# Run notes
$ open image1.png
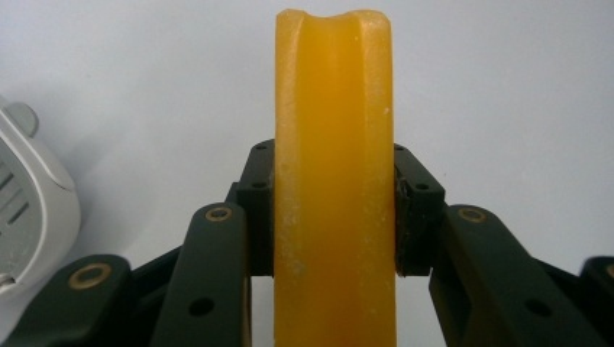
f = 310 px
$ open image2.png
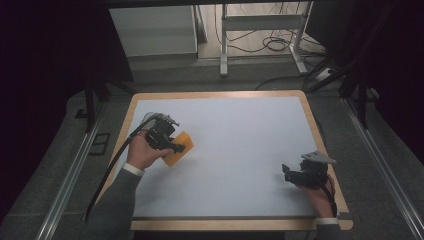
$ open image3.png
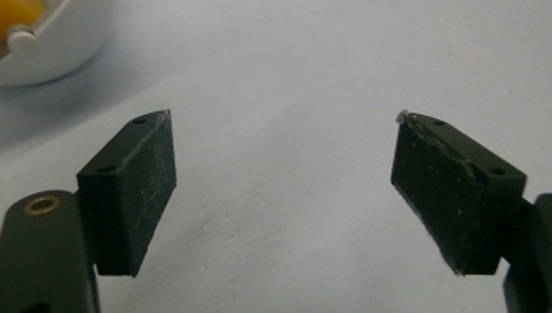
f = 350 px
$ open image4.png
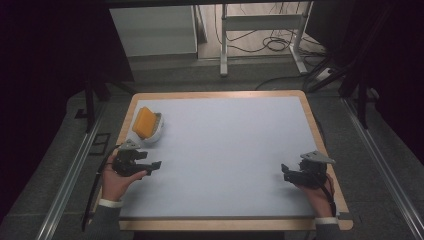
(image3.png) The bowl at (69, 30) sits 12.8 centimeters from the camera.
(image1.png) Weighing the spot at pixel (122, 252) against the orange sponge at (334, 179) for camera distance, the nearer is the orange sponge at (334, 179).
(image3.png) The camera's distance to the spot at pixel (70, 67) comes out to 14.9 centimeters.
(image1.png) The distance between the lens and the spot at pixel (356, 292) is 8.2 centimeters.
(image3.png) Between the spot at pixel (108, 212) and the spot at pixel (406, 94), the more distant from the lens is the spot at pixel (406, 94).
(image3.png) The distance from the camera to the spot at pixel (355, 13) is 22.1 centimeters.
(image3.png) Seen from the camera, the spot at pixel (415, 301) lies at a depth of 15.3 centimeters.
